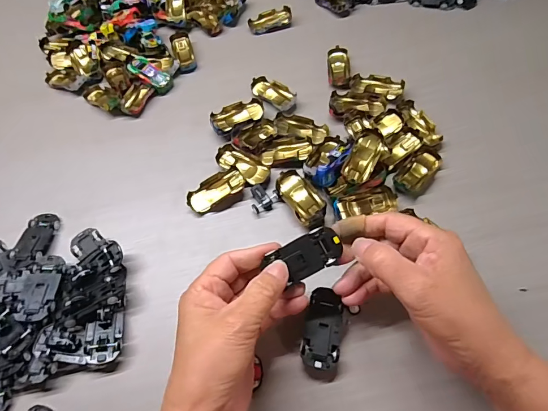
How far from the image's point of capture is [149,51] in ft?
1.631

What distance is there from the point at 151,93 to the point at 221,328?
0.347 m

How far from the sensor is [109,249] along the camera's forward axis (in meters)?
0.356

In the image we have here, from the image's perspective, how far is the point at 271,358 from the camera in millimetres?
326

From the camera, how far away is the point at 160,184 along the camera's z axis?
1.375 ft

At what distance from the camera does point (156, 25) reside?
20.29 inches

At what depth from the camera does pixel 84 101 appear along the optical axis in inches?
19.01

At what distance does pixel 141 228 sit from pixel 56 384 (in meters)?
0.154

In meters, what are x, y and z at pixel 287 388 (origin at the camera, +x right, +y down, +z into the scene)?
(0.011, 0.149, 0.311)

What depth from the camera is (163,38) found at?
53.9 cm

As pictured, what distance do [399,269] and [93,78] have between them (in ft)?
1.506

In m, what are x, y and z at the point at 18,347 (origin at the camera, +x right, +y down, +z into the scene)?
(-0.217, 0.119, 0.315)

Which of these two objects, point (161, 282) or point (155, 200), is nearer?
point (161, 282)

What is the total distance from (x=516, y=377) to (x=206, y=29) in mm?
529

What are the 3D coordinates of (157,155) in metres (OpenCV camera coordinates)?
(-0.140, -0.060, 0.439)

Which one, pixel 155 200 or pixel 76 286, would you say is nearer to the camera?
pixel 76 286

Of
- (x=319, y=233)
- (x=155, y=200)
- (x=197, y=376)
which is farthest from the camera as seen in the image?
(x=155, y=200)

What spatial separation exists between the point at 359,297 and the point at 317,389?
0.082 metres

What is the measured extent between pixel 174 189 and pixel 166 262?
0.283 ft

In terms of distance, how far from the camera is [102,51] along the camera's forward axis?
500 mm

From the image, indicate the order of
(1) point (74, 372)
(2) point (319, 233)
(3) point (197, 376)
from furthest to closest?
(1) point (74, 372) > (2) point (319, 233) > (3) point (197, 376)

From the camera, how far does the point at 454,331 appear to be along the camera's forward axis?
241 mm

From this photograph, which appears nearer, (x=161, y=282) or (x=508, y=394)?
(x=508, y=394)
